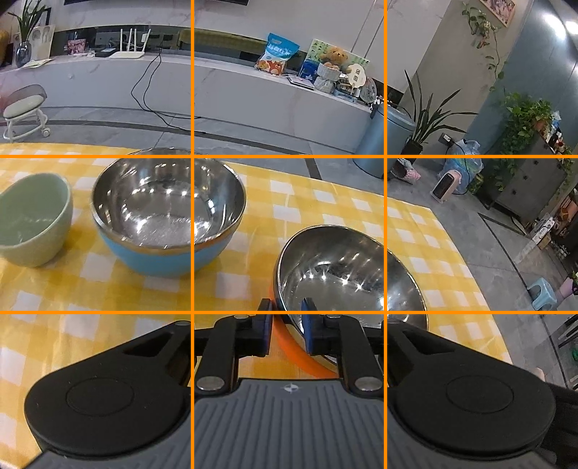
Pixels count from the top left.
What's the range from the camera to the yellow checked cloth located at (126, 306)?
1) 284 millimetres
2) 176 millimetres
2
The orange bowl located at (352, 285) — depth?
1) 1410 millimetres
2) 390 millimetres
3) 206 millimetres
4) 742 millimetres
3
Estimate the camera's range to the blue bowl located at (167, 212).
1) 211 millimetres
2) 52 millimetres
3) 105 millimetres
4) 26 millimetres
1
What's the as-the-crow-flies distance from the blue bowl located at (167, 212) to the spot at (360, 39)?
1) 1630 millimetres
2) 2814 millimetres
1
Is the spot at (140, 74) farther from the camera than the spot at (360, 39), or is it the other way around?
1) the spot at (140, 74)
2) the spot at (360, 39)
2
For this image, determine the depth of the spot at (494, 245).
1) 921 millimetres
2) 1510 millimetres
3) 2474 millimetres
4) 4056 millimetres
2
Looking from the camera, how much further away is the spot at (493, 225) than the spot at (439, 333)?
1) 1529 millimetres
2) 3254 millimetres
1
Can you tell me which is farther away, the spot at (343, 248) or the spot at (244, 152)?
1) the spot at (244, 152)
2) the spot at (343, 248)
1
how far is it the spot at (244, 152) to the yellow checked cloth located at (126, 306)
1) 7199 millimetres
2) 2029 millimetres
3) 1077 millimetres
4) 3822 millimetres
3
